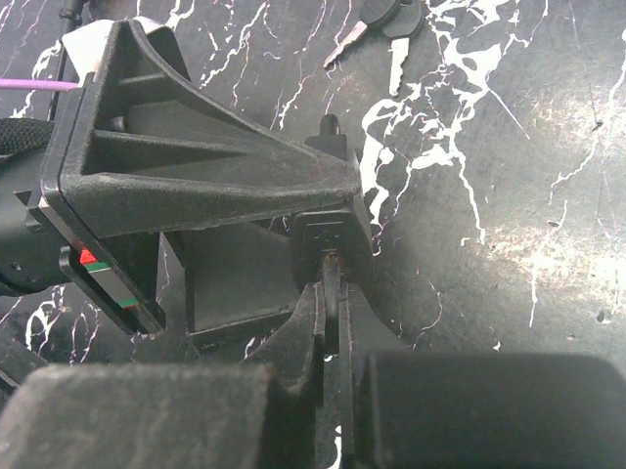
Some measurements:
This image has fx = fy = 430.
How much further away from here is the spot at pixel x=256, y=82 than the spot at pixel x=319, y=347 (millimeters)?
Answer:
166
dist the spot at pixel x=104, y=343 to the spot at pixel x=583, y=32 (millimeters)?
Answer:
307
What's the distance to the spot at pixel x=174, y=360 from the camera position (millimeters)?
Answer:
242
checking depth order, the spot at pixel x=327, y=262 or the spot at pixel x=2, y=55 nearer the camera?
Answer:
spot at pixel x=327, y=262
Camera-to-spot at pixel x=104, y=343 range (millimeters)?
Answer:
270
